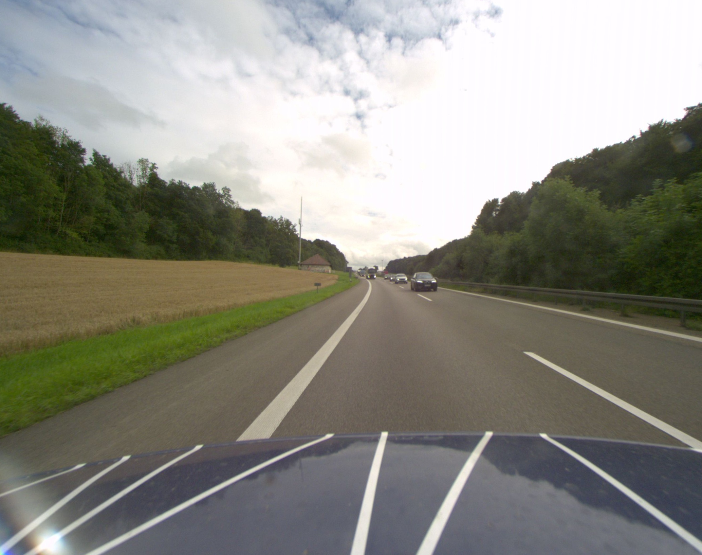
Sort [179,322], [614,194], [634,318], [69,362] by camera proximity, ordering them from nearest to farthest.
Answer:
1. [69,362]
2. [634,318]
3. [179,322]
4. [614,194]

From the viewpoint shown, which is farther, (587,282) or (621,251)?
(587,282)

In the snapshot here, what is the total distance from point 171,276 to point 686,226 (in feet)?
142

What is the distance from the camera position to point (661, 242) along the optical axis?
31.3 ft

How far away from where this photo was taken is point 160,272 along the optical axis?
42.9m

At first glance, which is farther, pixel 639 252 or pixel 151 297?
pixel 151 297

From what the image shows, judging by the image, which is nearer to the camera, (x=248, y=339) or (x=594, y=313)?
(x=248, y=339)

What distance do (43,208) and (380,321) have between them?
67.7 metres

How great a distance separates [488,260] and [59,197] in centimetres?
6976

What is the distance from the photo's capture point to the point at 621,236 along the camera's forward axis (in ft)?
41.0

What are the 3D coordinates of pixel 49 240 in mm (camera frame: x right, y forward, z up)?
(-51277, 59862, 6266)

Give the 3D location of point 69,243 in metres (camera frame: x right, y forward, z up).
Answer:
(-50.08, 62.27, 6.18)

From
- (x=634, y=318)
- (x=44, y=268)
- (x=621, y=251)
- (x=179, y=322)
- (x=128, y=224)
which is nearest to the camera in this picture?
(x=634, y=318)

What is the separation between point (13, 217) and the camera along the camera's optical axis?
186 ft

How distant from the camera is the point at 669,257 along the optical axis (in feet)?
31.2

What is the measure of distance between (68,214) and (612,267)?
292 ft

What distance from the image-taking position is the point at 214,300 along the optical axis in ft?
74.1

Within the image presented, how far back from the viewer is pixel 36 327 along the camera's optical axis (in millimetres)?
11809

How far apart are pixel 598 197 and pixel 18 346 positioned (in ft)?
77.5

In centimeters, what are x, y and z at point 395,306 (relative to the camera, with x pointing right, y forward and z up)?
(245, 1585, -150)

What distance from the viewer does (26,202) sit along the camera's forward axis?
57.5m

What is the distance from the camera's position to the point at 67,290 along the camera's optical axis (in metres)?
20.5

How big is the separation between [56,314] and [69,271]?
2328cm
